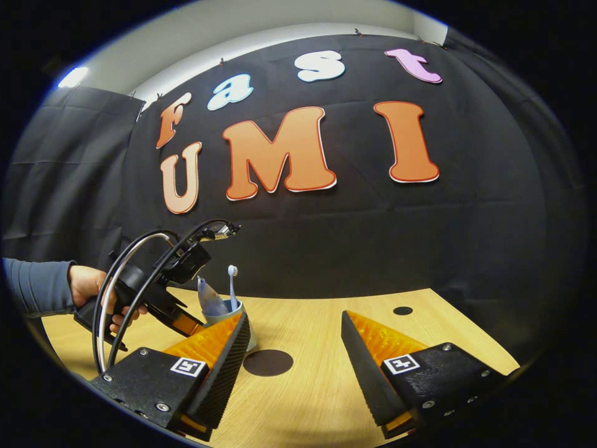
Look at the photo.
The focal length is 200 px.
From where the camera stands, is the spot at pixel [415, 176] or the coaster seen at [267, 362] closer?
coaster seen at [267, 362]
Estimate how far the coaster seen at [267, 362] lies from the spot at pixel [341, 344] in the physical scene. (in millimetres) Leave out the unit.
157
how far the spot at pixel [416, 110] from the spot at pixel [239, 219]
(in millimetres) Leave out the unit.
716
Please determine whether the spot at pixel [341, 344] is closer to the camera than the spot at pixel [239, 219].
Yes.
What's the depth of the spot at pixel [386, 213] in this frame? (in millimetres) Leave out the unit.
521
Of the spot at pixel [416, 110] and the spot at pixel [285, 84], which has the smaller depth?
spot at pixel [416, 110]
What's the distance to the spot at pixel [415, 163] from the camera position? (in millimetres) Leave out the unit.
474
